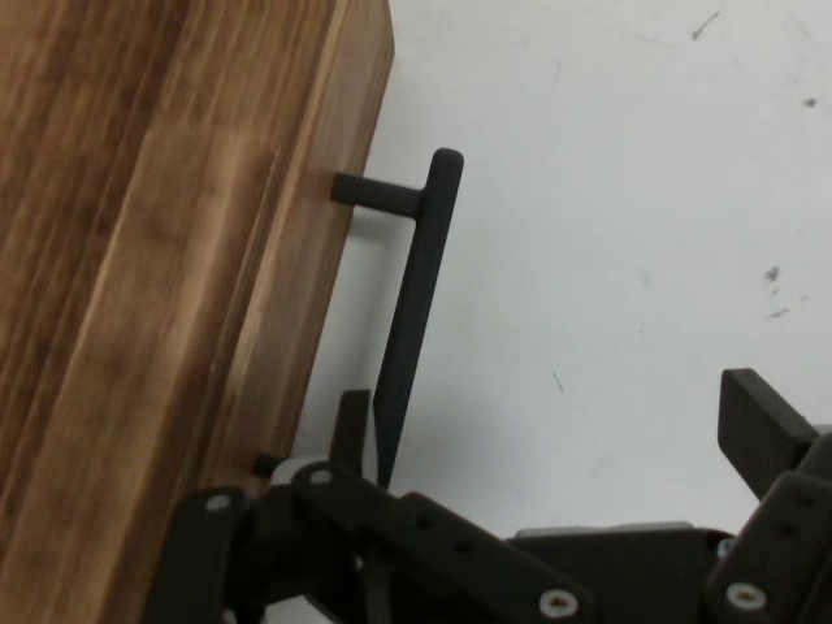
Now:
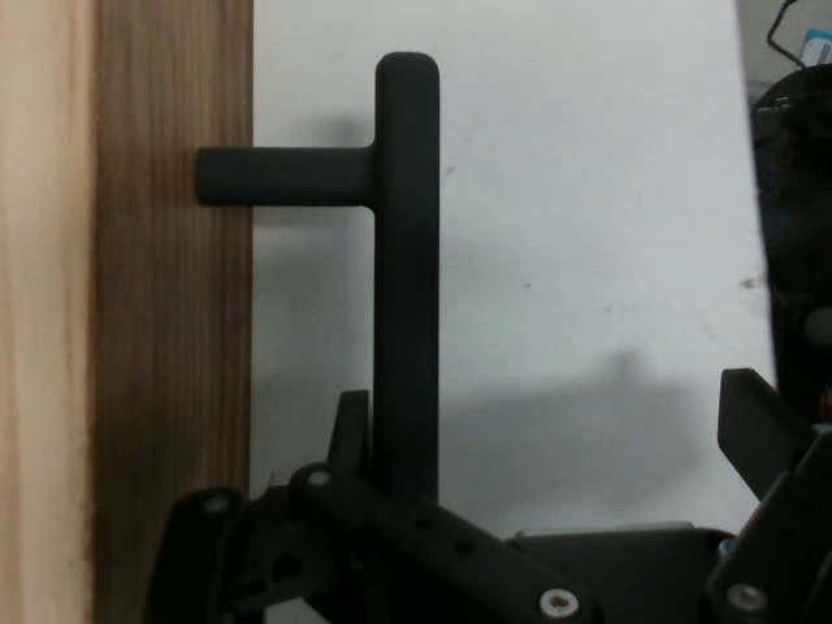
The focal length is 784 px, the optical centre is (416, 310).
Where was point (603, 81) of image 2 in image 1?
out of view
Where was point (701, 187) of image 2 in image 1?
out of view
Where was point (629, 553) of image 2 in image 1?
on the gripper
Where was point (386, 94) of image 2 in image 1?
moved
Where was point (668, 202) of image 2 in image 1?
out of view
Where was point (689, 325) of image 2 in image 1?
out of view
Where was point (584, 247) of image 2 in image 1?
out of view
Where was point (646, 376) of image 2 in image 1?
out of view
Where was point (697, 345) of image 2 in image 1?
out of view
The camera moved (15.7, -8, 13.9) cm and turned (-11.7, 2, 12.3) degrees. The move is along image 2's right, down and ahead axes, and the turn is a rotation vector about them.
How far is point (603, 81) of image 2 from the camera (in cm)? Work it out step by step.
Same point in image 1: out of view, so can't triangulate
Estimated depth ≈ 25.4 cm
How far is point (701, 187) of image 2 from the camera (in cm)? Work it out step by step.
Same point in image 1: out of view, so can't triangulate
Estimated depth ≈ 25.1 cm
